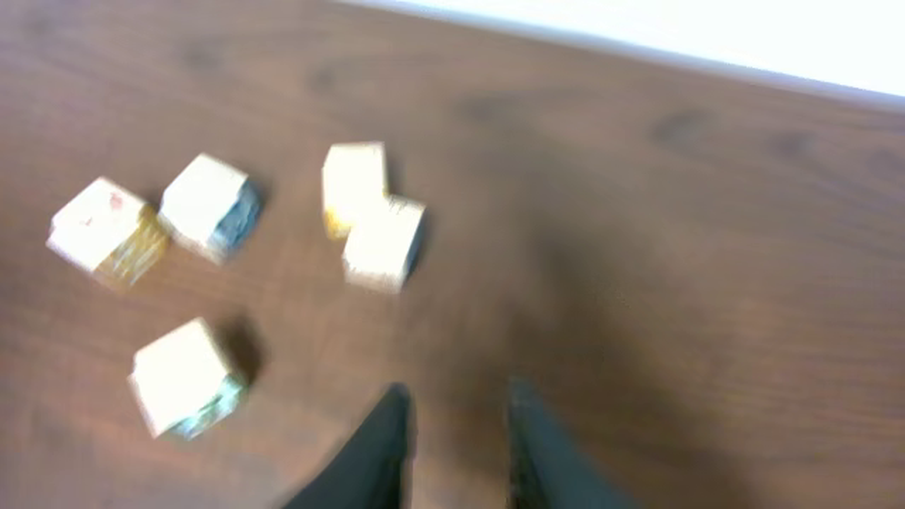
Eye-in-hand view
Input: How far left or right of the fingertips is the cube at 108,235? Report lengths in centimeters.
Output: 16.3 cm to the left, approximately.
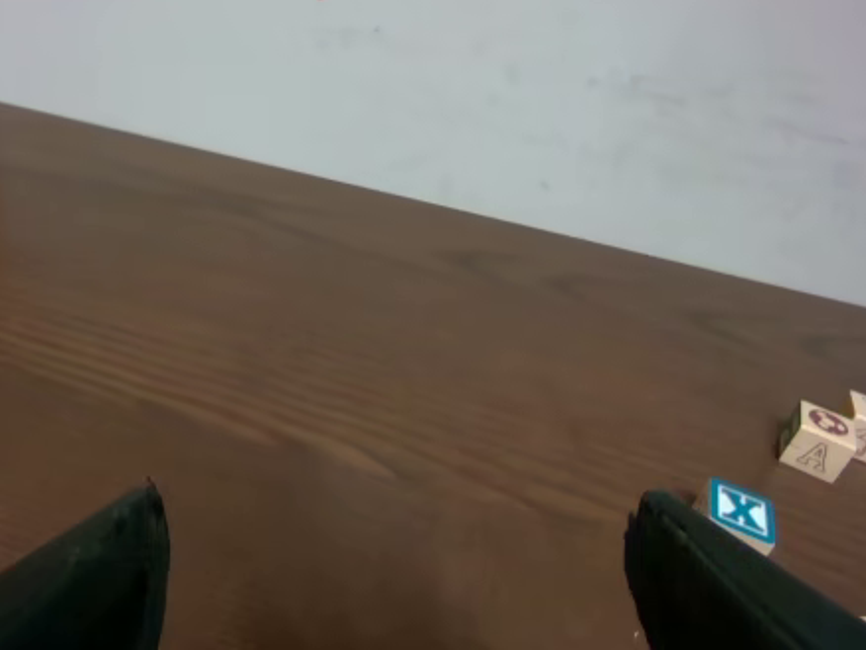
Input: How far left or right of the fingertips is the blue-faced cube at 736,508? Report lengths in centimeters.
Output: 15.9 cm to the right, approximately.
